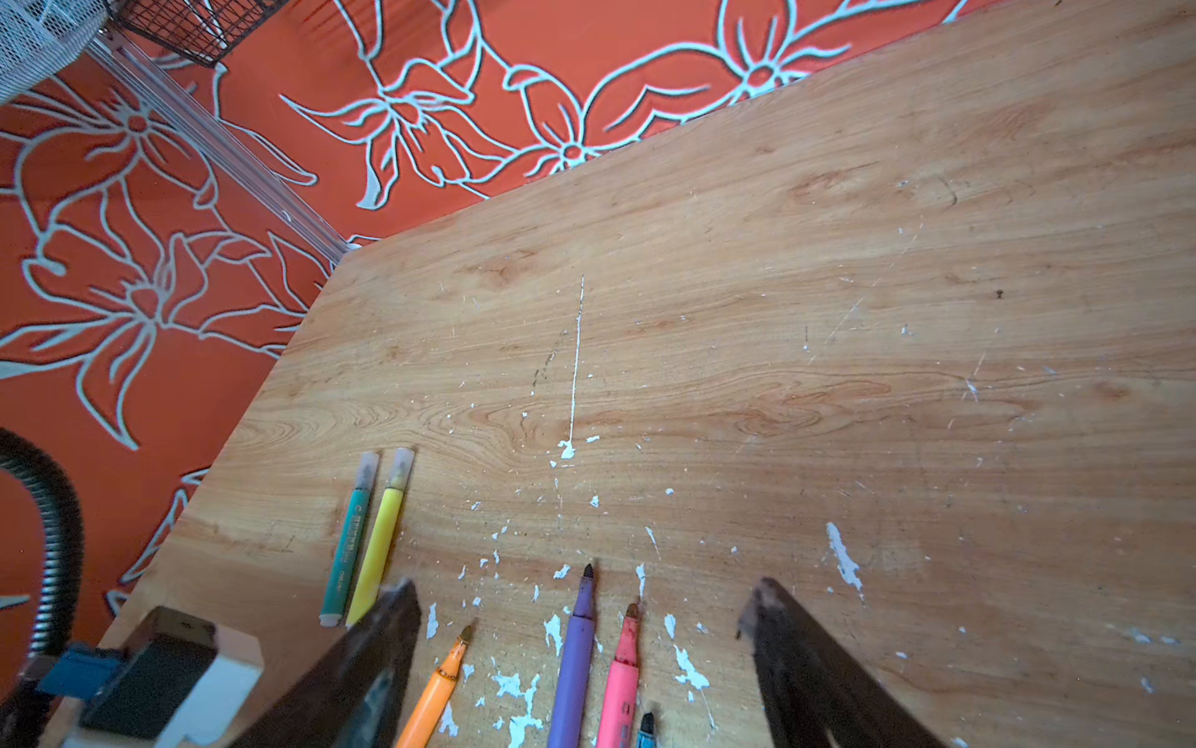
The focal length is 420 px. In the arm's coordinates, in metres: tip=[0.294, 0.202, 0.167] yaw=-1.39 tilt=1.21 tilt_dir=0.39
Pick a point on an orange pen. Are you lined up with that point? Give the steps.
Orange pen: at (430, 707)
Going straight down, the gripper lands at: (735, 667)
Offset right in the picture ~ -0.175 m
Offset up in the picture ~ -0.010 m
Picture right, in the arm's axes = (cos(yaw), sin(yaw)) = (cos(-1.39), sin(-1.39)) = (0.180, -0.984)
Picture up, in the arm's axes = (-sin(yaw), cos(yaw)) = (0.984, 0.180)
Move = offset right * picture right + offset up * picture up = -0.175 * (0.180, -0.984) + (-0.010) * (0.984, 0.180) = (-0.041, 0.170) m
Goal = tip + move = (0.294, 0.202) + (-0.041, 0.170) = (0.253, 0.372) m
Distance to move = sqrt((-0.041)**2 + 0.170**2) = 0.175 m
Lined up (within 0.02 m)? 0.175 >= 0.02, so no
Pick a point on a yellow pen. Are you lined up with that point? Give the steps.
Yellow pen: at (392, 497)
Going straight down, the gripper lands at: (735, 667)
Offset right in the picture ~ -0.252 m
Offset up in the picture ~ 0.124 m
Picture right, in the arm's axes = (cos(yaw), sin(yaw)) = (cos(-1.39), sin(-1.39)) = (0.180, -0.984)
Picture up, in the arm's axes = (-sin(yaw), cos(yaw)) = (0.984, 0.180)
Move = offset right * picture right + offset up * picture up = -0.252 * (0.180, -0.984) + 0.124 * (0.984, 0.180) = (0.077, 0.270) m
Goal = tip + move = (0.294, 0.202) + (0.077, 0.270) = (0.371, 0.472) m
Distance to move = sqrt(0.077**2 + 0.270**2) = 0.281 m
Lined up (within 0.02 m)? 0.281 >= 0.02, so no
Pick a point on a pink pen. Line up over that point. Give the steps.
Pink pen: at (616, 723)
Going straight down, the gripper lands at: (735, 667)
Offset right in the picture ~ -0.056 m
Offset up in the picture ~ -0.018 m
Picture right, in the arm's axes = (cos(yaw), sin(yaw)) = (cos(-1.39), sin(-1.39)) = (0.180, -0.984)
Picture up, in the arm's axes = (-sin(yaw), cos(yaw)) = (0.984, 0.180)
Move = offset right * picture right + offset up * picture up = -0.056 * (0.180, -0.984) + (-0.018) * (0.984, 0.180) = (-0.028, 0.052) m
Goal = tip + move = (0.294, 0.202) + (-0.028, 0.052) = (0.266, 0.254) m
Distance to move = sqrt((-0.028)**2 + 0.052**2) = 0.059 m
Lined up already (within 0.02 m)? 0.059 >= 0.02, so no
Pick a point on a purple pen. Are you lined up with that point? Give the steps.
Purple pen: at (579, 640)
Going straight down, the gripper lands at: (735, 667)
Offset right in the picture ~ -0.076 m
Offset up in the picture ~ 0.014 m
Picture right, in the arm's axes = (cos(yaw), sin(yaw)) = (cos(-1.39), sin(-1.39)) = (0.180, -0.984)
Picture up, in the arm's axes = (-sin(yaw), cos(yaw)) = (0.984, 0.180)
Move = offset right * picture right + offset up * picture up = -0.076 * (0.180, -0.984) + 0.014 * (0.984, 0.180) = (0.000, 0.077) m
Goal = tip + move = (0.294, 0.202) + (0.000, 0.077) = (0.294, 0.279) m
Distance to move = sqrt(0.000**2 + 0.077**2) = 0.077 m
Lined up (within 0.02 m)? 0.077 >= 0.02, so no
